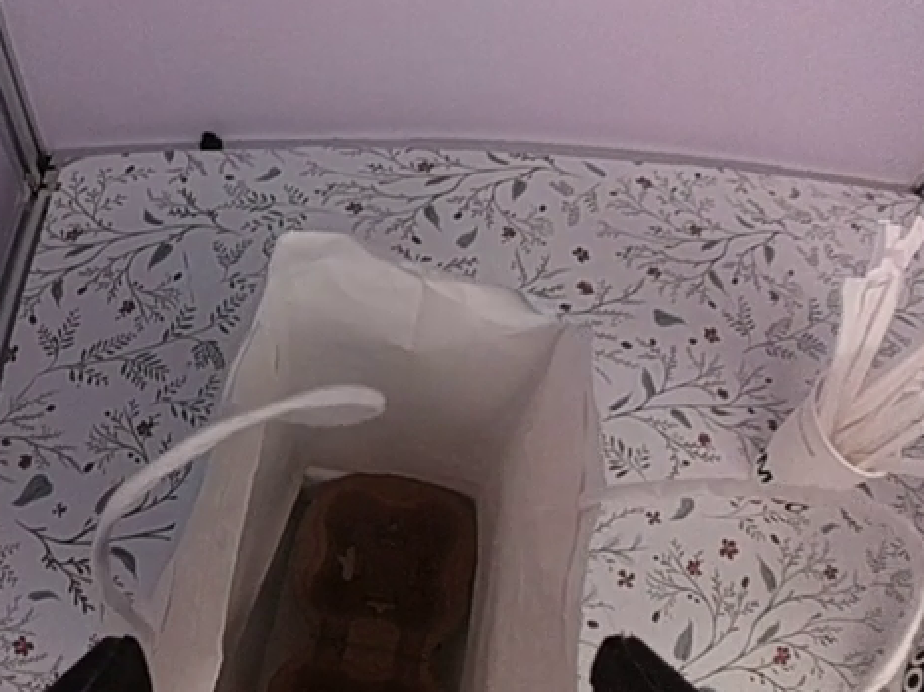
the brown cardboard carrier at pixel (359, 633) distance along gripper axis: 20 centimetres.
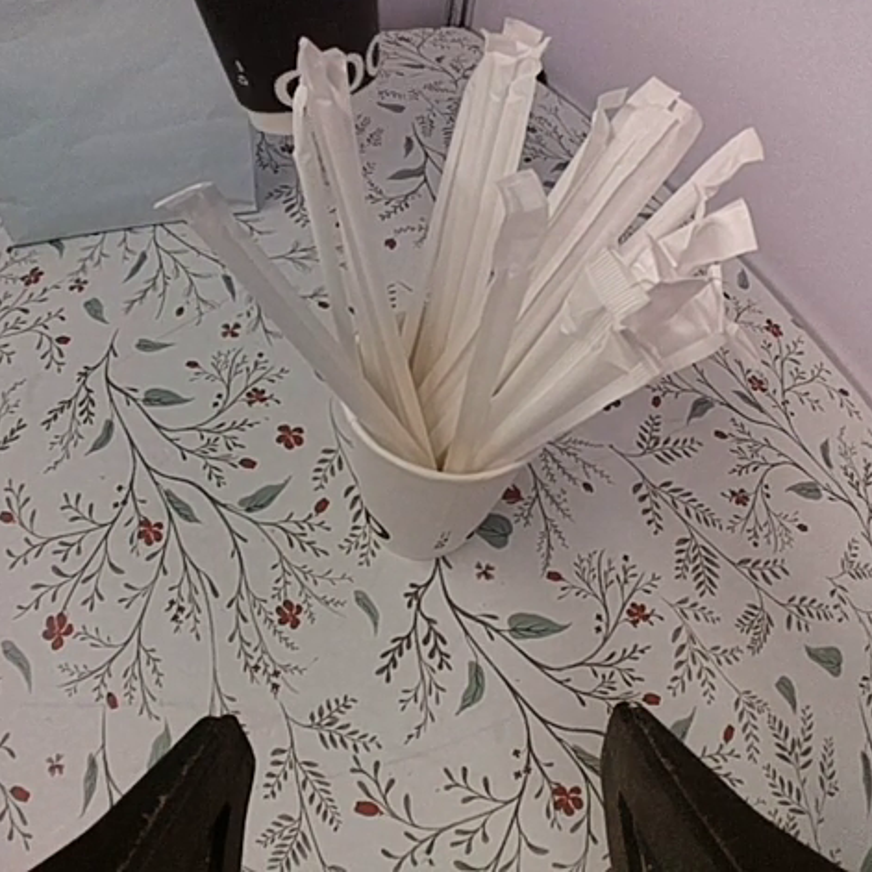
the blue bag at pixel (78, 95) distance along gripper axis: 34 centimetres.
